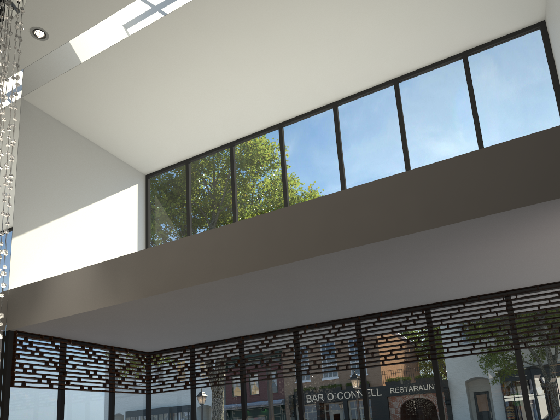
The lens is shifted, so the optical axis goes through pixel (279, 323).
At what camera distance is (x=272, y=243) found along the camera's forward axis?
13.1ft

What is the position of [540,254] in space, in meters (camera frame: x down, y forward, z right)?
(-0.60, 4.06, 2.24)

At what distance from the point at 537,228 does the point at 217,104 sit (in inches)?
187

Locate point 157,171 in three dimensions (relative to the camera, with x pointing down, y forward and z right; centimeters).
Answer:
(-260, 807, -209)

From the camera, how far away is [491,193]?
323cm

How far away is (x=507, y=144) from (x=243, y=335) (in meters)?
4.21

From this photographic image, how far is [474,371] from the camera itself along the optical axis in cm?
524

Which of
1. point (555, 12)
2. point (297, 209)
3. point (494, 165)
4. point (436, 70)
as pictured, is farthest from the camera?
point (436, 70)

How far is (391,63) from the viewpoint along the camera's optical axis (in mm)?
6027

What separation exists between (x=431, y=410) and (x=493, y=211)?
281 cm

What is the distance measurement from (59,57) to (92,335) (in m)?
3.34

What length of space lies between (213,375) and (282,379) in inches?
43.9

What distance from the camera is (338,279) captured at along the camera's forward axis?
4381 millimetres

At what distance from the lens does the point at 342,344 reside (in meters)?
5.93

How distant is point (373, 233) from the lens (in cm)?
358

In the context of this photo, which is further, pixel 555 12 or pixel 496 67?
pixel 496 67

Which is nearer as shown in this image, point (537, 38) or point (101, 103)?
point (537, 38)

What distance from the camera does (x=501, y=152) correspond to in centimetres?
324

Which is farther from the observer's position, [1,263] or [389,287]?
[1,263]

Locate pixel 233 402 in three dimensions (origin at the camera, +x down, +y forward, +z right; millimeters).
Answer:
(1108, 6618, -656)

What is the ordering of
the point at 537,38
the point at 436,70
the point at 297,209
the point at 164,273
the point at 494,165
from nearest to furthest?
the point at 494,165, the point at 297,209, the point at 164,273, the point at 537,38, the point at 436,70

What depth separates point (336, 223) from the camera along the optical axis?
3740 millimetres

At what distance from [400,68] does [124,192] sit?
4515 millimetres
